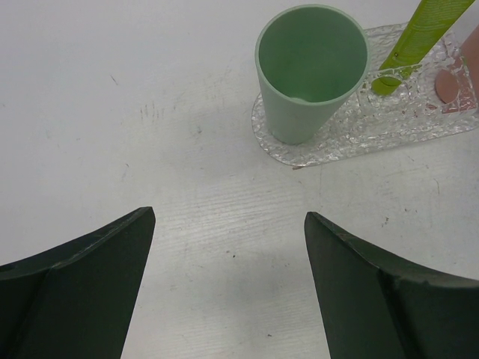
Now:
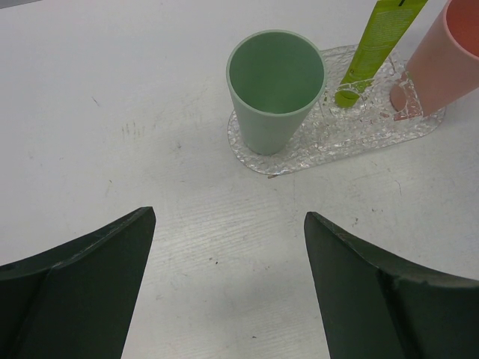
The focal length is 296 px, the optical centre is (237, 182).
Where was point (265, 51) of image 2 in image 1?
[299, 29]
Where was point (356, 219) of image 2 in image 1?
[386, 219]
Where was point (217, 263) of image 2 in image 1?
[234, 257]
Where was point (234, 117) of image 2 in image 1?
[260, 101]
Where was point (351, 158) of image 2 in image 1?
[385, 151]
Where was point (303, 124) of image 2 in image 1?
[335, 113]
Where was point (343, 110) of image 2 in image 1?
[379, 98]
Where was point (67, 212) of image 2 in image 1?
[83, 194]
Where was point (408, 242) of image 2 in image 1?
[443, 247]
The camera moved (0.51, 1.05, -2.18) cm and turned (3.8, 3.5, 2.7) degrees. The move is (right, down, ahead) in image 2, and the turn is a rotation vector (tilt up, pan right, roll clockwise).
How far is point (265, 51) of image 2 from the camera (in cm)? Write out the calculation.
Same point in image 1: (299, 29)
Lens distortion: small
Without the rotation = (299, 29) rotated by (-3.8, -3.5, -2.7) degrees = (272, 52)
Shift in x = 272 - 265 = 7 px, too small to triangulate
Depth: about 28.0 cm
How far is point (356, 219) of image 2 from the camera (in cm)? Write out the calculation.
Same point in image 1: (386, 219)
Lens distortion: small
Without the rotation = (386, 219) rotated by (-3.8, -3.5, -2.7) degrees = (367, 231)
Shift in y = 231 - 219 = 12 px
Pixels from centre = 231 - 182 = 49 px
Depth = (focal length * move down - pixels from centre * move ahead) / shift = (296 * 1.05 - 49 * (-2.18)) / 12 = (310.8 - (-106.82)) / 12 = 417.62 / 12 = 34.8 cm
